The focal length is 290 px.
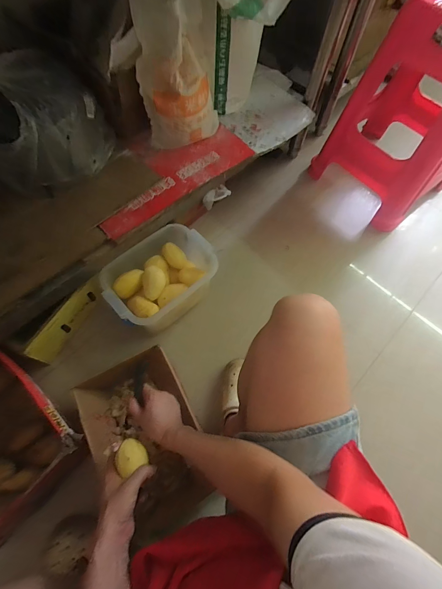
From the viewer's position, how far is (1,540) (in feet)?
1.865

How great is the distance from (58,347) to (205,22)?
0.853 metres

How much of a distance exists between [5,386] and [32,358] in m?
0.083

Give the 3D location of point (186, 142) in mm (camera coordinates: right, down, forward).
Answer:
(-93, -408, 768)

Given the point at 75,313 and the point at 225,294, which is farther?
the point at 225,294

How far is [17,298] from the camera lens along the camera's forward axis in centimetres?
60.4

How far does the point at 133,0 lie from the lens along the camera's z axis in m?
0.549

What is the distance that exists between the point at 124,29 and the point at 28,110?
25.2cm

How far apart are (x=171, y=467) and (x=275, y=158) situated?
111.5cm

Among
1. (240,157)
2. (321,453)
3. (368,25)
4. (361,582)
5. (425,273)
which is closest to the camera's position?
(361,582)

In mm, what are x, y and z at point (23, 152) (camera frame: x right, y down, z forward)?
(-390, -281, 567)

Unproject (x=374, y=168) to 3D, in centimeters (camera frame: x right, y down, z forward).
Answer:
(49.3, -40.6, 92.2)

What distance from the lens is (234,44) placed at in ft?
2.613

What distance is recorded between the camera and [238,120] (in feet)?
2.909

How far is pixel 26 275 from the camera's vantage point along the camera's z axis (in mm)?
645

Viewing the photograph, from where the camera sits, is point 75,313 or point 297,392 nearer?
point 297,392

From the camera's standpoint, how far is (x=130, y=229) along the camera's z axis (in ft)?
2.237

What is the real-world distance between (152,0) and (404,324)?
0.978 metres

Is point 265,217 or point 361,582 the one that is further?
point 265,217

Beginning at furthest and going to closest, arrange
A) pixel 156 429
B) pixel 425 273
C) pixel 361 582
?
pixel 425 273
pixel 156 429
pixel 361 582

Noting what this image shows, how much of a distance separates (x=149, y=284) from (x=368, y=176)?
79.2 cm

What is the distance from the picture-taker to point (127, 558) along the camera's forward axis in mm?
376

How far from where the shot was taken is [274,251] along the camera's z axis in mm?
940
